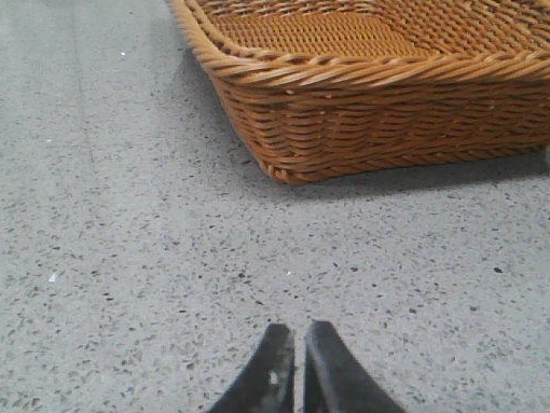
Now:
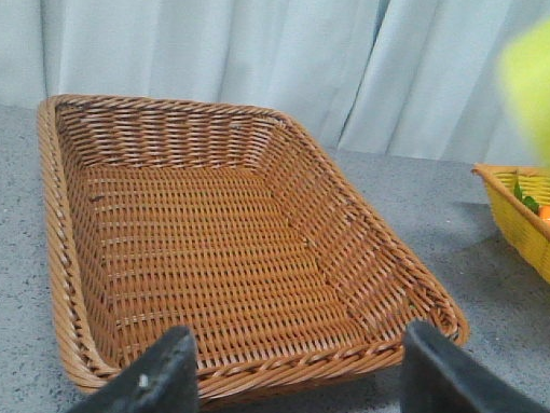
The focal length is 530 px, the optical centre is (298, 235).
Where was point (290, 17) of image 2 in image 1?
out of view
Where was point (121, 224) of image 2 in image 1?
hidden
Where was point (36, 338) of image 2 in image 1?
[167, 127]
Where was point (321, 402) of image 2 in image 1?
[490, 169]
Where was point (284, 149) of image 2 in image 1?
out of view
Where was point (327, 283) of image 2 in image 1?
hidden
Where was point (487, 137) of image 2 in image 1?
out of view
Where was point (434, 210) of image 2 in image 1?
out of view
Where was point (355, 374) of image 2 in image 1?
[541, 84]
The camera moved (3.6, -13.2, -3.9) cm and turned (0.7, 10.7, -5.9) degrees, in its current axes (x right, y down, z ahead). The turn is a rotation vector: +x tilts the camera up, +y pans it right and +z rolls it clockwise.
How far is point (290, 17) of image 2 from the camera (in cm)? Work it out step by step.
Same point in image 1: out of view, so can't triangulate
Estimated depth ≈ 56.7 cm
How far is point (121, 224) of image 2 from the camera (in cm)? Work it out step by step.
Same point in image 1: hidden, so can't triangulate
Estimated depth ≈ 41.8 cm
